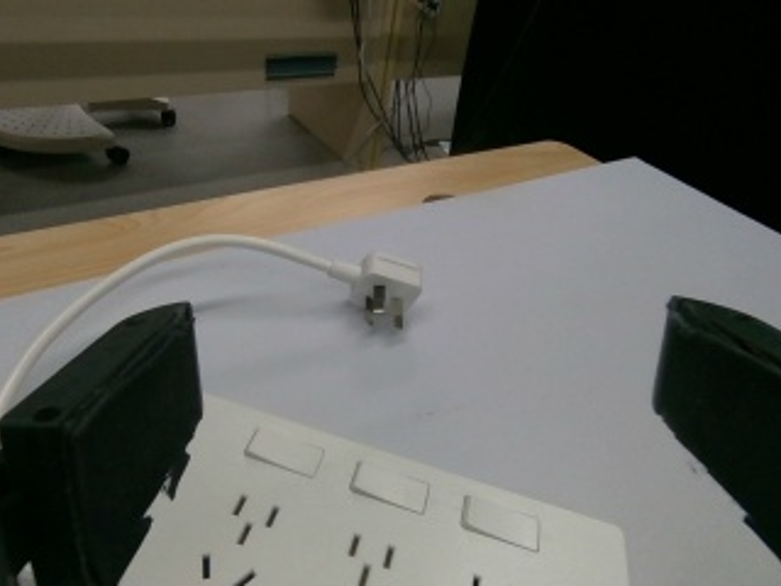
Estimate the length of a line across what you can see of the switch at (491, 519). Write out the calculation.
True span ≈ 2.9 cm
Edges: (463, 510), (537, 535)
Apparent span = sqrt((537 - 463)^2 + (535 - 510)^2) = 78 px
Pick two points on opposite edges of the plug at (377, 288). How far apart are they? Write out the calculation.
True span ≈ 5.0 cm
Edges: (331, 275), (416, 299)
Apparent span = sqrt((416 - 331)^2 + (299 - 275)^2) = 88 px
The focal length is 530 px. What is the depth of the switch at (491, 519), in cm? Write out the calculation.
Distance = focal length * true span / apparent span = 530 * 2.9 / 78 = 19.7 cm
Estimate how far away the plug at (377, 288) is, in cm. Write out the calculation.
Distance = focal length * true span / apparent span = 530 * 5.0 / 88 = 30.1 cm
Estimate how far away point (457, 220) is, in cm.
41.8
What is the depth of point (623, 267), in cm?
40.1
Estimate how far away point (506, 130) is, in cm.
134.9
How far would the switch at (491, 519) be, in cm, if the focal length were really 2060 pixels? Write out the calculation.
Distance = focal length * true span / apparent span = 2060 * 2.9 / 78 = 76.6 cm
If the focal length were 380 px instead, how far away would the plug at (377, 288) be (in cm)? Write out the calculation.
Distance = focal length * true span / apparent span = 380 * 5.0 / 88 = 21.6 cm
